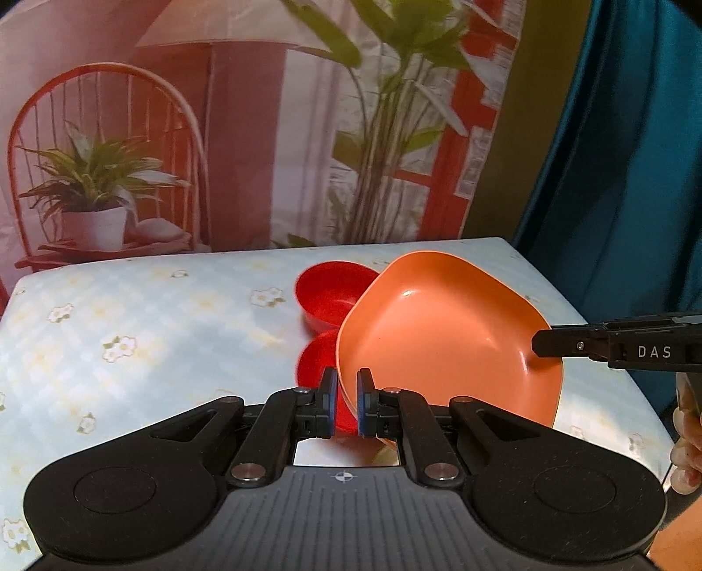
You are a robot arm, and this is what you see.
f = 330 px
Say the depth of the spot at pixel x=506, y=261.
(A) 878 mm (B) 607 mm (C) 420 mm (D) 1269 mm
(B) 607 mm

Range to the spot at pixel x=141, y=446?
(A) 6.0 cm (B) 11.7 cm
(A) 6.0 cm

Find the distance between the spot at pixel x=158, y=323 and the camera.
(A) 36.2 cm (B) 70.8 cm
(A) 36.2 cm

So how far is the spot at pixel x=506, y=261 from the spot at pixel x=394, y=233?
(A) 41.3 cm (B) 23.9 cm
(B) 23.9 cm

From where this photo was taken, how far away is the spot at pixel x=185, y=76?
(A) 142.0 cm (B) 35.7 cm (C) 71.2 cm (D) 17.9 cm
(B) 35.7 cm

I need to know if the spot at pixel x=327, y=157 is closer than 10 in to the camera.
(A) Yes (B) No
(B) No

